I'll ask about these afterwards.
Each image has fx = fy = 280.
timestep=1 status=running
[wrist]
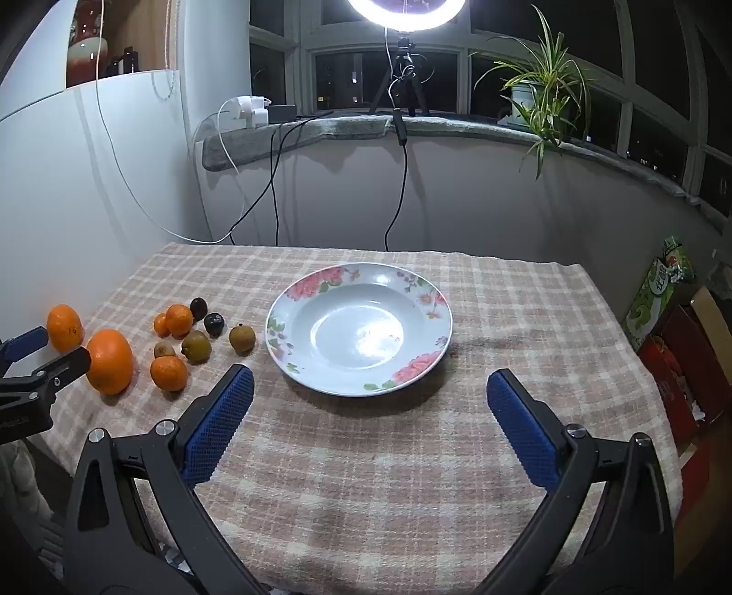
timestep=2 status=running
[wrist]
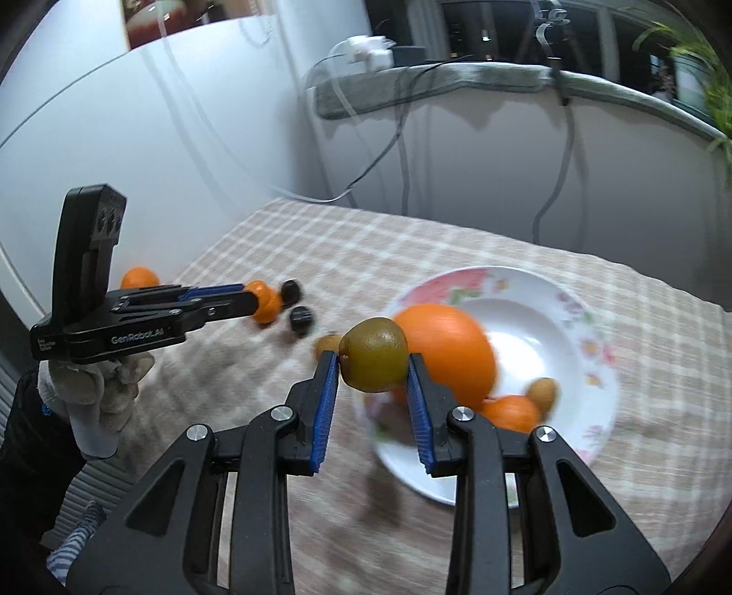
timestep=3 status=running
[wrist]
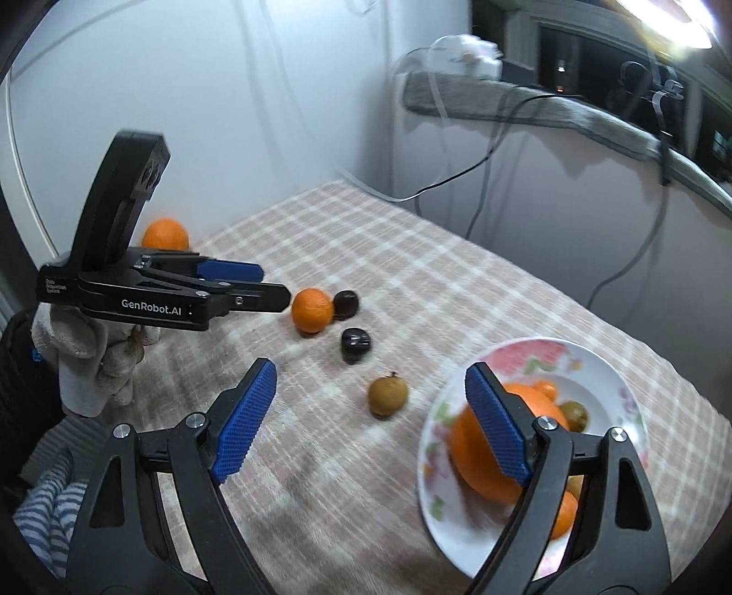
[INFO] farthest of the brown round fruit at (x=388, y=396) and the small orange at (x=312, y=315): small orange
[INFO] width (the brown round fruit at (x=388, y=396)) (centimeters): 2.9
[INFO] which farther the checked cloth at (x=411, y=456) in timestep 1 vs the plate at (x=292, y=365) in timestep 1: plate
